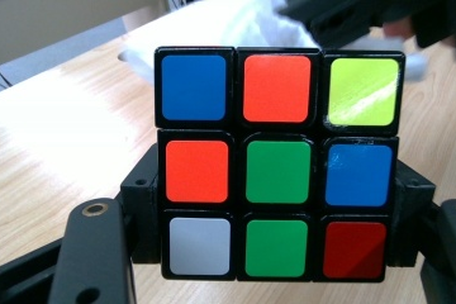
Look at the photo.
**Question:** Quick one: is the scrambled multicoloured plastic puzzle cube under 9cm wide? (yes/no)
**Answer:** Yes

